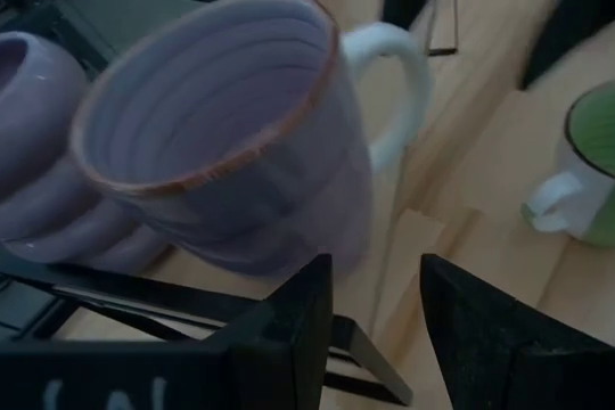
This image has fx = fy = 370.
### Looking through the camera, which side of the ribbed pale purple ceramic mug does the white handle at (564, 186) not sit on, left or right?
left

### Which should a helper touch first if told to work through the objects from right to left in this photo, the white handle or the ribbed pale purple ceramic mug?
the white handle

